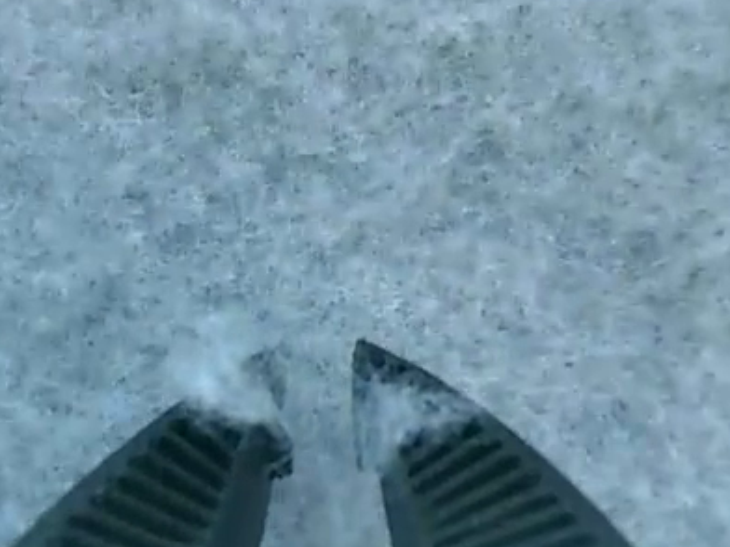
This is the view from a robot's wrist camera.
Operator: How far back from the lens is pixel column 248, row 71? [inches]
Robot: Measured from the camera, pixel column 248, row 71 is 5.4 inches away.
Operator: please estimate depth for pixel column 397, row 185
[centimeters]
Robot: From where the picture was taken, pixel column 397, row 185 is about 13.5 centimeters away.
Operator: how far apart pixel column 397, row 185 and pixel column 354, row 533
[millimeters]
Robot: Straight-line distance, pixel column 397, row 185 to pixel column 354, row 533: 55 millimeters.
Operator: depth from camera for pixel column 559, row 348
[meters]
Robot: Seen from the camera, pixel column 559, row 348 lies at a depth of 0.133 meters.
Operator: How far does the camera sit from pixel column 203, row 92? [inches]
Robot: Pixel column 203, row 92 has a depth from the camera of 5.4 inches.
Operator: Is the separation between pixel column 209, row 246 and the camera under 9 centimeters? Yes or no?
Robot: no
